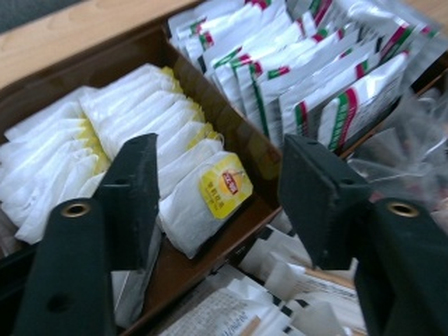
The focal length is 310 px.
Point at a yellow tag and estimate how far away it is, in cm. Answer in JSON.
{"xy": [224, 184], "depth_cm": 17.0}
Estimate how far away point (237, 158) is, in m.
0.18
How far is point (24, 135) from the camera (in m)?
0.16
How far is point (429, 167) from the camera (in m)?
0.15
